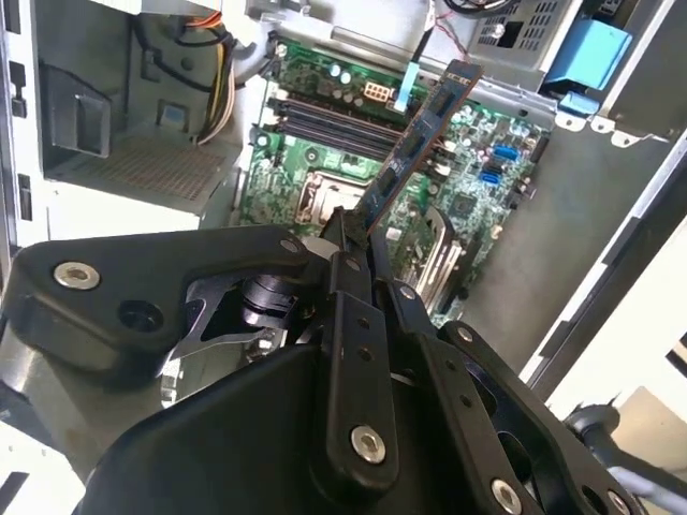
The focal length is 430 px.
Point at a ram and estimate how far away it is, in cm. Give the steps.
Location: (425, 138)
Opposite edges: (364, 217), (470, 63)
Span in pixels = sqrt((470 - 364)**2 + (217 - 63)**2) = 187 px
Real span ~ 6.2 cm
Distance from the camera = focal length * real span / span in pixels = 430 * 6.2 / 187 = 14.3 cm
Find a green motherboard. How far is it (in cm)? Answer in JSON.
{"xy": [472, 171], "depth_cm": 38.1}
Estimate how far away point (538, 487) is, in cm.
8.4
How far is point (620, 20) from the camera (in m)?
0.202
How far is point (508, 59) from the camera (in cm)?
26.4
